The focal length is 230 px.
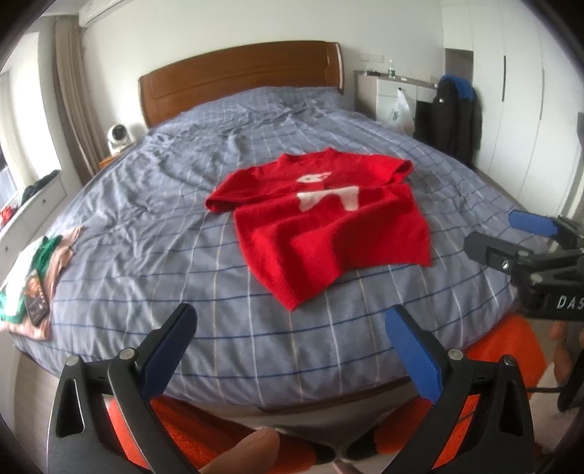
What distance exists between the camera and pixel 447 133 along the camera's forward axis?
1.40 meters

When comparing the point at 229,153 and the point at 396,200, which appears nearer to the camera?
the point at 396,200

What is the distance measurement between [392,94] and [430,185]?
58.90 inches

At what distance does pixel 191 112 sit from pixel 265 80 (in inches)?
25.41

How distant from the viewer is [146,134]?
1524 mm

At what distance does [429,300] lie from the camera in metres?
0.24

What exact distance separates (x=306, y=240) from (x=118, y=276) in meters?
0.32

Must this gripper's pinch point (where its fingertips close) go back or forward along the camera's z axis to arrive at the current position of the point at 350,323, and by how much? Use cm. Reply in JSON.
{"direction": "forward", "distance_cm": 10.8}

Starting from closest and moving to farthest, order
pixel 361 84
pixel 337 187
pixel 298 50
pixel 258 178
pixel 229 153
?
pixel 337 187 → pixel 258 178 → pixel 229 153 → pixel 298 50 → pixel 361 84

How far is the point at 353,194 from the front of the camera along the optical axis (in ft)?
1.28

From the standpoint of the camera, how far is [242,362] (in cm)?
22.0

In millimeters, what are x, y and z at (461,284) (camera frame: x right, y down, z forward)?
(241, 59, 245)

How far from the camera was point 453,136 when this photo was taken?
1412 millimetres

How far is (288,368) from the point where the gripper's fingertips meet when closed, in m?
0.13

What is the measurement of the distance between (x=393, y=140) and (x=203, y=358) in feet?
2.41

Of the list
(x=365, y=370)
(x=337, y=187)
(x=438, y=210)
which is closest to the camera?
(x=365, y=370)

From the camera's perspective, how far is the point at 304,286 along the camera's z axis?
263 mm

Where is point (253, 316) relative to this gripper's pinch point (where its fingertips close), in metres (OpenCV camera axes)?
(-0.043, 0.051, 0.120)

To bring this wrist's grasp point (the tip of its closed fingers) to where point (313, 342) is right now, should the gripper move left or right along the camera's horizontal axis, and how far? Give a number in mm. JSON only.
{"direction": "right", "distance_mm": 26}

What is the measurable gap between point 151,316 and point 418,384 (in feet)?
0.99

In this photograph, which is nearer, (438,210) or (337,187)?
(438,210)

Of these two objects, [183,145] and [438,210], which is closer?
[438,210]

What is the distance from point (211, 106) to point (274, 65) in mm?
633

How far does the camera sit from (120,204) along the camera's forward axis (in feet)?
1.66

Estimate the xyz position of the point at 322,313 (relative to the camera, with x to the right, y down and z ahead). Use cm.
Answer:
(3.7, 8.1, 24.8)

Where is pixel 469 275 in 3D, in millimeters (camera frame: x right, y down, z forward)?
(263, 49, 250)

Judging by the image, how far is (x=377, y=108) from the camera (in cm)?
146.6
